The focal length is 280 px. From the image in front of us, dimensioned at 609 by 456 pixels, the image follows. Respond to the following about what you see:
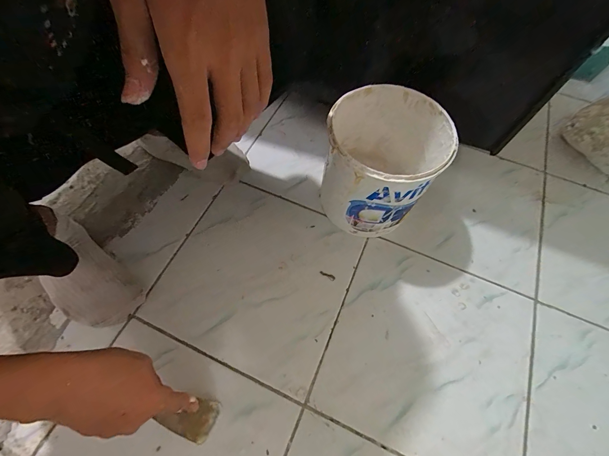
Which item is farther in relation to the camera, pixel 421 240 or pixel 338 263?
pixel 421 240

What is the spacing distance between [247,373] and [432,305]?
316mm

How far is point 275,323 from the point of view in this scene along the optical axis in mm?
452

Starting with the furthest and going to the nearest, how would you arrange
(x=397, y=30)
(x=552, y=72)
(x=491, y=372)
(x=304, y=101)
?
(x=304, y=101)
(x=397, y=30)
(x=491, y=372)
(x=552, y=72)

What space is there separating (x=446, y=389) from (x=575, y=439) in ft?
0.610

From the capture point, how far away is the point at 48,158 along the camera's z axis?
37.1cm

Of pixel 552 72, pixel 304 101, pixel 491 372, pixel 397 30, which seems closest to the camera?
pixel 552 72

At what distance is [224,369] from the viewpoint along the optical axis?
420 millimetres

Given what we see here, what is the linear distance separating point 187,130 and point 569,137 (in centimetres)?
83.6

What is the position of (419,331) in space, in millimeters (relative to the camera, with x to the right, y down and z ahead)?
(185, 166, 454)

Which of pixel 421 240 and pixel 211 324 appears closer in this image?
pixel 211 324

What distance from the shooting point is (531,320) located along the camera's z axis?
474mm

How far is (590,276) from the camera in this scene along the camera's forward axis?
0.499 metres

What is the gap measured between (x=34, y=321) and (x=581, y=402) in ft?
2.752

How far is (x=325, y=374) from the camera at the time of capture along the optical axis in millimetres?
418

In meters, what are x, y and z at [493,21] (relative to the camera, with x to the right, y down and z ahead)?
(0.260, -0.285, 0.387)

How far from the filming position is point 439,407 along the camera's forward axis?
1.337ft

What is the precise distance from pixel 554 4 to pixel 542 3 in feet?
0.053

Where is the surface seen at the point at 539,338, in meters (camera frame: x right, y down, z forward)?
(0.381, 0.180, 0.457)

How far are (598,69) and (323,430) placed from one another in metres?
1.192

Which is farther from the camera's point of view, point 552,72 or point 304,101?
point 304,101

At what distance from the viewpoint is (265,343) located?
438mm

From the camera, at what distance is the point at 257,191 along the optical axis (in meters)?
0.559
